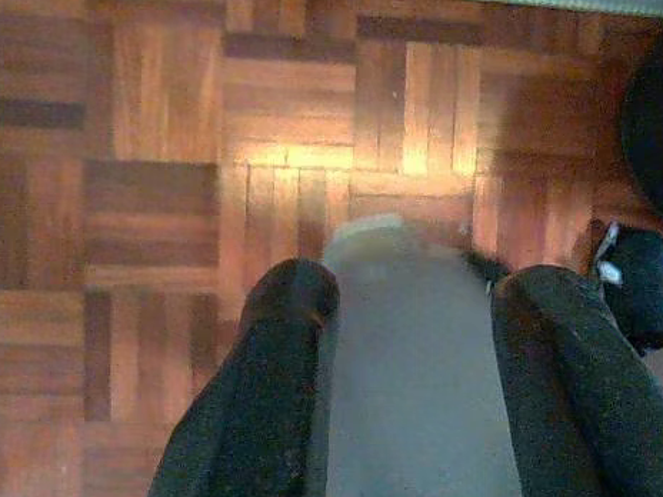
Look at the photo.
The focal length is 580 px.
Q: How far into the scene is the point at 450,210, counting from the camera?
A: 23.9 in.
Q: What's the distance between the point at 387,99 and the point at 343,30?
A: 3.1 in.
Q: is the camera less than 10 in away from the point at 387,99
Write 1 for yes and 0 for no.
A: 0
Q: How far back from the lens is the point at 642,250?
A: 23.5 in.
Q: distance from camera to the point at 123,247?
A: 23.4 in.
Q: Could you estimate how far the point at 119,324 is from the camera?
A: 23.6 in.
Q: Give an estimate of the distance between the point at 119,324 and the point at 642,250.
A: 21.4 in.
